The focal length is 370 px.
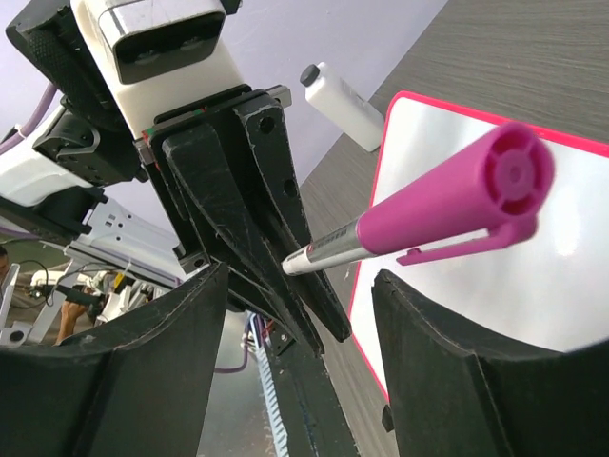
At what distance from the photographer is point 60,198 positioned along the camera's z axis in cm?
45.8

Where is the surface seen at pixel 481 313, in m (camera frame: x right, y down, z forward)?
(0.123, 0.060, 0.258)

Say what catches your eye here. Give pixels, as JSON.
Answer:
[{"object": "magenta cap", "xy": [458, 206]}]

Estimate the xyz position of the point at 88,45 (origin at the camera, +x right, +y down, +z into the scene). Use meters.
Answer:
(-0.087, -0.074, 0.148)

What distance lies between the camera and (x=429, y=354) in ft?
0.28

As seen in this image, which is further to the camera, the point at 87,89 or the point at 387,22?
the point at 387,22

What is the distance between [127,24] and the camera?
117 millimetres

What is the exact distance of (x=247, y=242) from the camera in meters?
0.17

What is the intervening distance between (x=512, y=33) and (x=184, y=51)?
0.57m

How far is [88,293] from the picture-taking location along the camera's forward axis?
1455mm

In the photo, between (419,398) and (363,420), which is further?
(363,420)

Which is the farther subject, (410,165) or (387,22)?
(387,22)

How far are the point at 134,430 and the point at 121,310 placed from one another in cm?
157.8

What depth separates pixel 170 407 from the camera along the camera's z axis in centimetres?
8.8

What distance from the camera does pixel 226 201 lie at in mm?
167

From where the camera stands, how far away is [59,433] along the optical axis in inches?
1.94

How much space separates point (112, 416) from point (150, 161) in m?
0.13

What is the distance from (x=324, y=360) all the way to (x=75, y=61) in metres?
0.46
